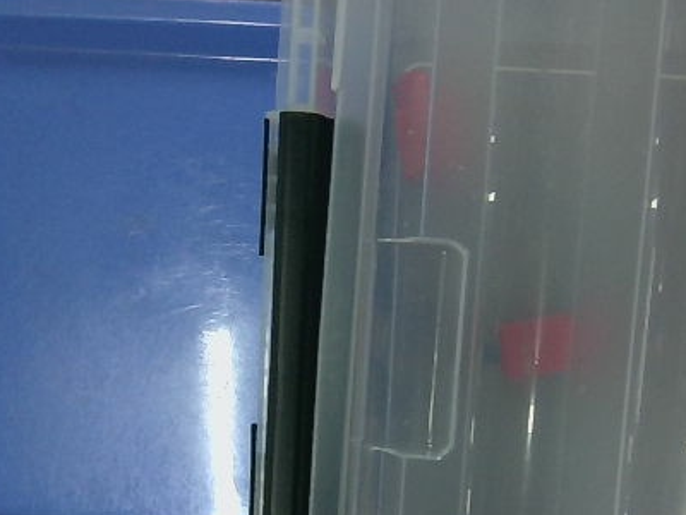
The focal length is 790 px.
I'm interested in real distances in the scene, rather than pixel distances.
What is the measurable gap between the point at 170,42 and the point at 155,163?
0.230 feet

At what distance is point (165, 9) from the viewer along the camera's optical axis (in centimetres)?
46.1

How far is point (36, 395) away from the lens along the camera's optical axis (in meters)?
0.491

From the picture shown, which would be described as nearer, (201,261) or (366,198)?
(366,198)

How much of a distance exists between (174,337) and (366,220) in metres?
0.214

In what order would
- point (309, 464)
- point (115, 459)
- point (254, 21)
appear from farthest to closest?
point (115, 459)
point (254, 21)
point (309, 464)

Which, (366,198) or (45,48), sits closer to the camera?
(366,198)

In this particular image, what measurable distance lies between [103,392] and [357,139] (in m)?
0.264

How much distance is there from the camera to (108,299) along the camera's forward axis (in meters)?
0.487

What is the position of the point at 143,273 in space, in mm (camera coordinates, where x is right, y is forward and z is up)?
(-119, 485, -10)

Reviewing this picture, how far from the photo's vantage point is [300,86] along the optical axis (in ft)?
1.020

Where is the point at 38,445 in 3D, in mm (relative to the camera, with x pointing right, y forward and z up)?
(-185, 491, -115)

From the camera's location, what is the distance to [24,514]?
0.492 meters

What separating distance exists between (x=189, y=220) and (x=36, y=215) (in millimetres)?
92

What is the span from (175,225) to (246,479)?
6.25 inches

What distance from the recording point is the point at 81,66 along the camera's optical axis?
0.488 metres

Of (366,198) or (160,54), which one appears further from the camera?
(160,54)

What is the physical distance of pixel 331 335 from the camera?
1.014ft

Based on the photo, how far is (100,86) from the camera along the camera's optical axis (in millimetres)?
487

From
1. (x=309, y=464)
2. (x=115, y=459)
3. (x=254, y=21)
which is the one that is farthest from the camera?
(x=115, y=459)

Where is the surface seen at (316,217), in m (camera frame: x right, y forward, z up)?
(-0.010, 0.307, 0.015)

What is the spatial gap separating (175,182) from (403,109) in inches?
8.29

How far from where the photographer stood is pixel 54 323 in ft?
1.606
